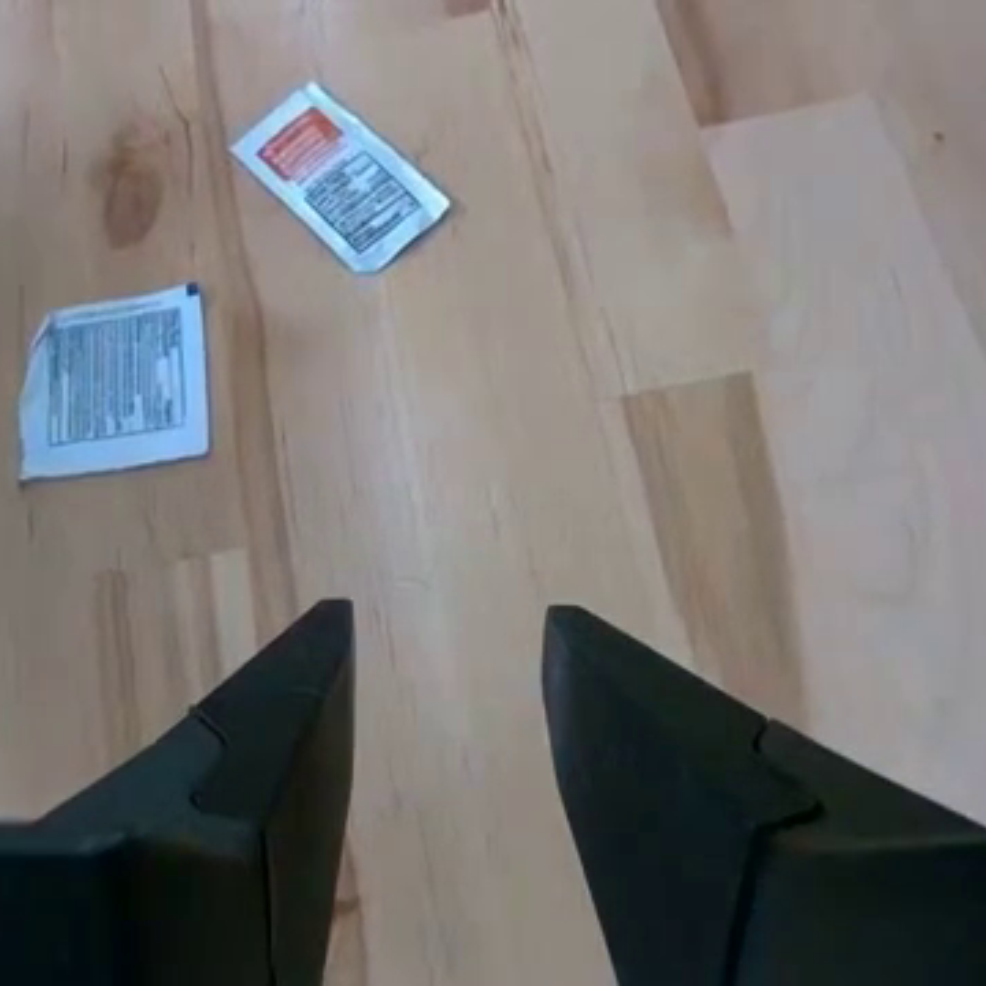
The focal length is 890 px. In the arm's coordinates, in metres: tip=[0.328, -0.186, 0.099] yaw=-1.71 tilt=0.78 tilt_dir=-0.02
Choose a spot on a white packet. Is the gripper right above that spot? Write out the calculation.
White packet: at (354, 190)
Spot straight below the gripper: (479, 759)
Error right in the picture ≈ -0.027 m
Error up in the picture ≈ 0.149 m
Picture right, in the arm's axes = (cos(yaw), sin(yaw)) = (cos(-1.71), sin(-1.71)) = (-0.139, -0.990)
Picture up, in the arm's axes = (-sin(yaw), cos(yaw)) = (0.990, -0.139)
Move = error right × picture right + error up × picture up = -0.027 × (-0.139, -0.990) + 0.149 × (0.990, -0.139) = (0.151, 0.006) m
Goal = tip + move = (0.328, -0.186) + (0.151, 0.006) = (0.479, -0.180) m
Distance to move = √(0.151² + 0.006²) = 0.151 m
Lined up (within 0.02 m)? 0.151 ≥ 0.02, so no
